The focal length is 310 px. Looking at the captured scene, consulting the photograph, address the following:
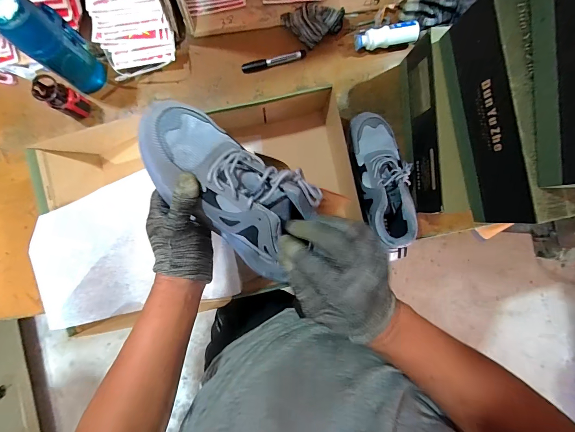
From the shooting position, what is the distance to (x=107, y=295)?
1.745ft

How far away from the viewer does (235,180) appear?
36.8cm

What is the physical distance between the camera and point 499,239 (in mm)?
1447

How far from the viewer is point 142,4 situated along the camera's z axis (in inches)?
21.30

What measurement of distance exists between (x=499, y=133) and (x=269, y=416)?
47.6 cm

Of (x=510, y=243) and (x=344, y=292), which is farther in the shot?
(x=510, y=243)

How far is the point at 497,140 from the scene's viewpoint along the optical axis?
1.499 ft

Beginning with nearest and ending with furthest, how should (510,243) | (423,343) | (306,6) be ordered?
(423,343), (306,6), (510,243)

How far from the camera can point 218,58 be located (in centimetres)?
64.1

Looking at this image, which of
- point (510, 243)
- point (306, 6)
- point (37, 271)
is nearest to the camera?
point (37, 271)

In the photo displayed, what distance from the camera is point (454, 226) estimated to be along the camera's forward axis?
0.695 metres

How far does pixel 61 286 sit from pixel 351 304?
49.5 cm

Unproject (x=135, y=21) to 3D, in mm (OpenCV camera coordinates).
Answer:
(-275, -353, 557)

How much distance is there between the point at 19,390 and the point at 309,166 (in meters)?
1.451

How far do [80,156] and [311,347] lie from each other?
547 millimetres

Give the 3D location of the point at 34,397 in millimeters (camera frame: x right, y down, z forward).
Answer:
(-1075, 770, 1306)

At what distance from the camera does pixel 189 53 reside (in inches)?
25.07

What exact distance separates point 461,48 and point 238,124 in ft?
1.312

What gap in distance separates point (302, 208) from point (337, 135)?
1.081ft

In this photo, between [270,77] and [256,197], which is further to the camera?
[270,77]

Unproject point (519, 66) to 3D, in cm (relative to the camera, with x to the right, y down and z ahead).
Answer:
(31.4, -20.2, 41.7)

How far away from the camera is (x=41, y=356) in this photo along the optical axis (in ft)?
4.445

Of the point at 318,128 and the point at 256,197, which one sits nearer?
the point at 256,197
